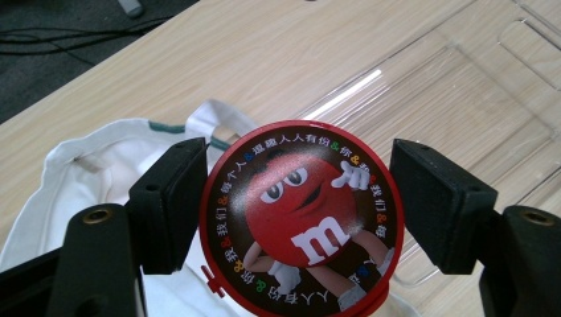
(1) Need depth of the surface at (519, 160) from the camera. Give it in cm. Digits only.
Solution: 30.0
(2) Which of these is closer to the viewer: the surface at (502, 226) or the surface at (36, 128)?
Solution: surface at (502, 226)
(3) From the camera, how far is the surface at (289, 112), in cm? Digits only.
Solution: 33.2
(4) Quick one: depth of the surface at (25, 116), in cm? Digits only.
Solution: 35.6
